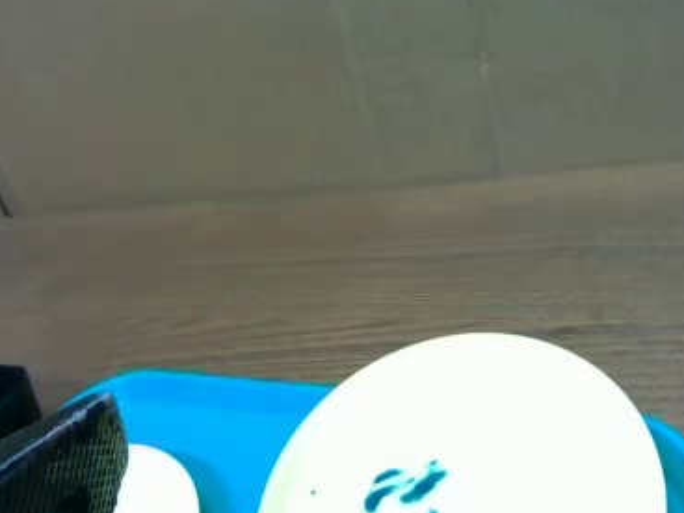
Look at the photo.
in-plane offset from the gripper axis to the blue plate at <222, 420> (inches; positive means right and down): -4.9, 8.7
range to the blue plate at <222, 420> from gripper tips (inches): 13.4
